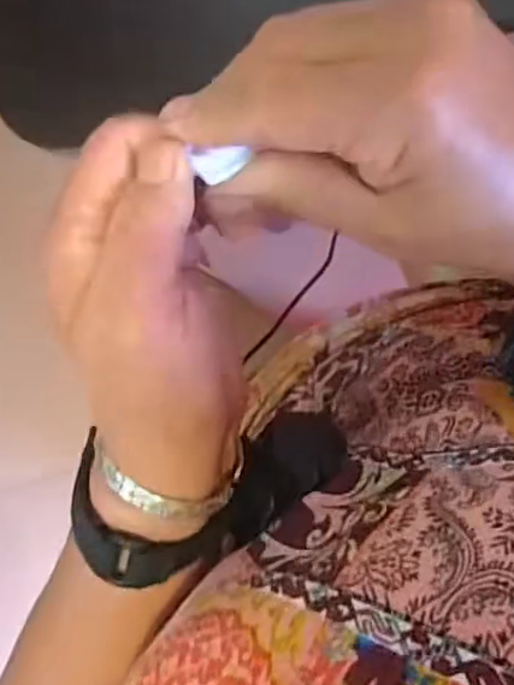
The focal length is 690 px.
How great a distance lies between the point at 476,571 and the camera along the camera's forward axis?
0.652 feet

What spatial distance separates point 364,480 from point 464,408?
50mm

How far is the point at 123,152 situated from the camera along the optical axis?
211 mm

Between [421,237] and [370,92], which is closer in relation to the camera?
[370,92]

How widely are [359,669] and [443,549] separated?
0.042 meters

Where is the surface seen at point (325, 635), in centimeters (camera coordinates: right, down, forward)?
(2.1, 8.7, 20.8)

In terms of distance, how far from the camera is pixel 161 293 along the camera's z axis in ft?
0.660

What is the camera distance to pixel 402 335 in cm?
35.5

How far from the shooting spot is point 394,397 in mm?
312

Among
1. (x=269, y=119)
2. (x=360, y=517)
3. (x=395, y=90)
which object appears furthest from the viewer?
(x=360, y=517)

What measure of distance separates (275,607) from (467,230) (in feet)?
0.435

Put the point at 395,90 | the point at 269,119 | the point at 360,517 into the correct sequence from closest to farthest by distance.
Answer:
the point at 395,90 < the point at 269,119 < the point at 360,517

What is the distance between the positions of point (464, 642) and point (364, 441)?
0.114m

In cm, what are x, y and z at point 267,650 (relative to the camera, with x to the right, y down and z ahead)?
(0.4, 9.3, 21.3)

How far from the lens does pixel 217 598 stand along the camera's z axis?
0.241 m

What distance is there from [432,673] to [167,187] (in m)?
0.155

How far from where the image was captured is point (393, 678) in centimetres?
19.1

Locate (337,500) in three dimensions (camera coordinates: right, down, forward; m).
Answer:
(0.032, 0.061, 0.269)

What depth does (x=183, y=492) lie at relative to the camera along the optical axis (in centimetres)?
23.8

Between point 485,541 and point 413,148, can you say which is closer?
point 413,148

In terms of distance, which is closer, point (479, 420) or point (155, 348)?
point (155, 348)

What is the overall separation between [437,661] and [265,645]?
0.054m

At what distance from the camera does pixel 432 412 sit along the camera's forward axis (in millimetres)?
285
